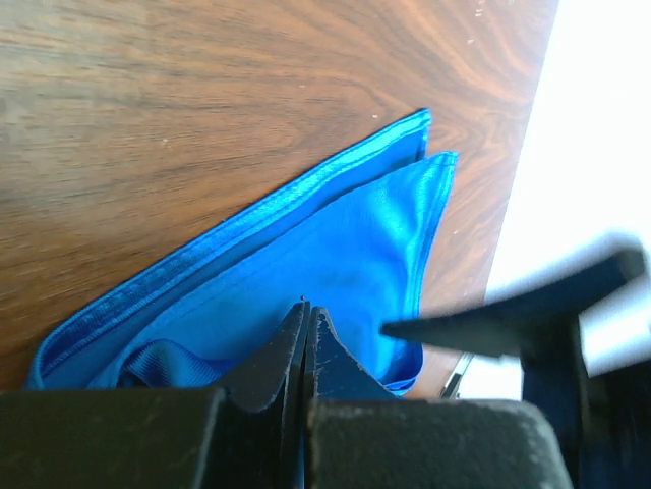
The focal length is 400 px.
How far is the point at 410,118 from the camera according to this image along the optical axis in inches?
7.93

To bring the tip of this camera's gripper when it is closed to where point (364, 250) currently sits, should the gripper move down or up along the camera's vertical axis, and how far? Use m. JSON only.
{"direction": "up", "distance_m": 0.023}

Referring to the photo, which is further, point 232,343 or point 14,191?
point 232,343

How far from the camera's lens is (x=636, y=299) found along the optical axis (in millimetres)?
140

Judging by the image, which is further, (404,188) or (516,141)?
(516,141)

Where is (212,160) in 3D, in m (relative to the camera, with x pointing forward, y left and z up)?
(0.102, 0.031, 0.022)

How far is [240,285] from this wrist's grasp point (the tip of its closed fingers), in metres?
0.035

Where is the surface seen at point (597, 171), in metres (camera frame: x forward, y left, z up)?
(0.643, -0.435, 0.125)

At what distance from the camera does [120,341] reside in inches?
3.57

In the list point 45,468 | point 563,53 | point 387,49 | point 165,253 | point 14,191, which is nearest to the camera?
point 45,468

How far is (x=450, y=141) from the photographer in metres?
0.277

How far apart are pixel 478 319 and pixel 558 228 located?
0.613 metres

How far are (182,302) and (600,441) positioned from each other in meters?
0.157

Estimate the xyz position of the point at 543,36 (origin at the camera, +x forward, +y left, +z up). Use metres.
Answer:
(0.521, -0.281, 0.281)

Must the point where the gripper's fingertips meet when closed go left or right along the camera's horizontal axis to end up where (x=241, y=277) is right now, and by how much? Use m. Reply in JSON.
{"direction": "left", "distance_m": 0.020}

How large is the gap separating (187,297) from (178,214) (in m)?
0.023

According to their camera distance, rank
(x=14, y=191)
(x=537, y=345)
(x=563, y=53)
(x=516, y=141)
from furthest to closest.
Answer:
(x=563, y=53)
(x=516, y=141)
(x=537, y=345)
(x=14, y=191)

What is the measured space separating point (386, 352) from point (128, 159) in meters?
0.218

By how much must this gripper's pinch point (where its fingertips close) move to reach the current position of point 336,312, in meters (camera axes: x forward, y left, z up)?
(0.038, -0.010, -0.006)

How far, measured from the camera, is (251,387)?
0.075 m

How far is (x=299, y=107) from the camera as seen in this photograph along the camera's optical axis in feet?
0.413

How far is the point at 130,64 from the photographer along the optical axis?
0.077 meters

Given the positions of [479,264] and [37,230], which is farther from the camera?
[479,264]

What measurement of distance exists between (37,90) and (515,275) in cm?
79.5

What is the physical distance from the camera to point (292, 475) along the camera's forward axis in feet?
0.232

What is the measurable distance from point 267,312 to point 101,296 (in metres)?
0.060

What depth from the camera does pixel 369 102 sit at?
0.539 ft
